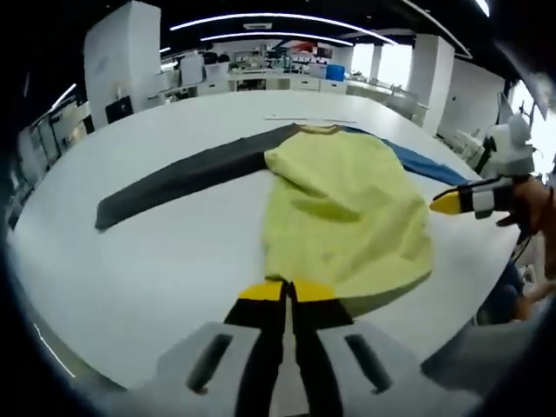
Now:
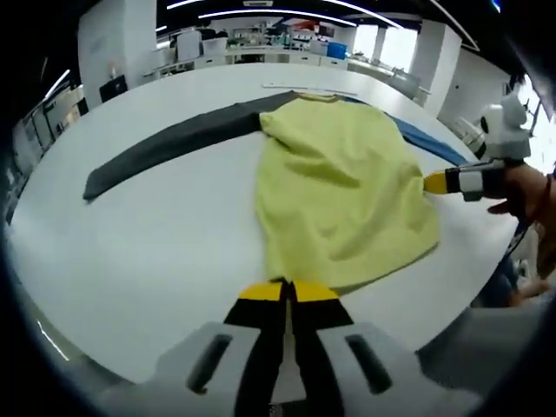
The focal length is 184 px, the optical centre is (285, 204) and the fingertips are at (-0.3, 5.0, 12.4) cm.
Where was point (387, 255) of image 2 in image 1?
[382, 280]
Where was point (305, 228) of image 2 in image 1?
[308, 259]
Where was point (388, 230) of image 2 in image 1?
[385, 258]
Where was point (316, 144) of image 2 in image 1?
[319, 181]
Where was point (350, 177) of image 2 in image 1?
[351, 211]
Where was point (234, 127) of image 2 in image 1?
[241, 165]
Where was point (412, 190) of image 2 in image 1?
[410, 223]
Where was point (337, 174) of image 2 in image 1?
[339, 211]
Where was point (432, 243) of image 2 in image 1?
[425, 271]
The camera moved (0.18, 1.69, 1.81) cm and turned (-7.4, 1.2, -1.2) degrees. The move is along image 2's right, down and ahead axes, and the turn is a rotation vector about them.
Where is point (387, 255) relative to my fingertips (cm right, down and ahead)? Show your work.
Same point in image 1: (382, 280)
Lens distortion: too large to triangulate
Depth ≈ 14.0 cm
Right of the camera ≈ 8.9 cm
Down from the camera ≈ 4.6 cm
Offset = (right, down, depth) − fingertips = (8.9, 4.6, 14.0) − (-0.3, 5.0, 12.4) = (9.2, -0.4, 1.6) cm
Between the fingers? no
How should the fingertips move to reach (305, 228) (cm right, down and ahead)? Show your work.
Same point in image 1: (308, 259)
Lens distortion: too large to triangulate
Depth ≈ 14.6 cm
Right of the camera = (x − centre x) × depth / focal length = (305 − 285) × 14.6 / 184 = 1.6 cm
Down from the camera = (y − centre y) × depth / focal length = (228 − 204) × 14.6 / 184 = 1.9 cm
Offset = (right, down, depth) − fingertips = (1.6, 1.9, 14.6) − (-0.3, 5.0, 12.4) = (1.9, -3.1, 2.2) cm
Between the fingers? no
